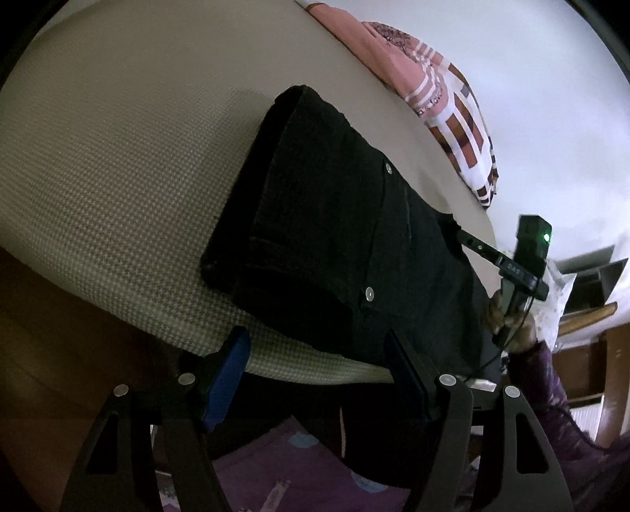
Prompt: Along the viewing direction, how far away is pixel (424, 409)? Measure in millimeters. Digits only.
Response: 64

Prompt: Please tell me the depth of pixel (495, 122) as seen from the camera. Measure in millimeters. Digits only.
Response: 486

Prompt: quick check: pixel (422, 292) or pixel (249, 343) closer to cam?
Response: pixel (249, 343)

